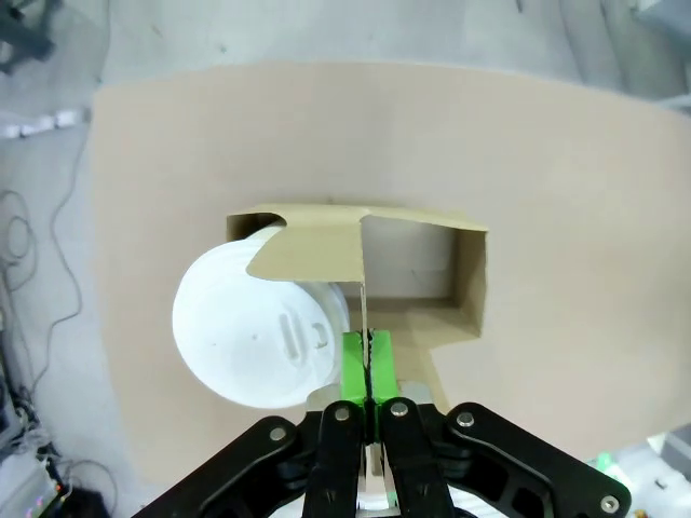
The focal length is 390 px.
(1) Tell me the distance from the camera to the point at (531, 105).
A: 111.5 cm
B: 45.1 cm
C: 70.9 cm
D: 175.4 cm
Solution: B
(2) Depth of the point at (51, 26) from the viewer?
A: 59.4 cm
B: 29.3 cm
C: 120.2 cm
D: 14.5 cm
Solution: C
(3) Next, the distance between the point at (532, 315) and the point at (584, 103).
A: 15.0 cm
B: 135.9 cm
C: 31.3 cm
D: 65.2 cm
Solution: C
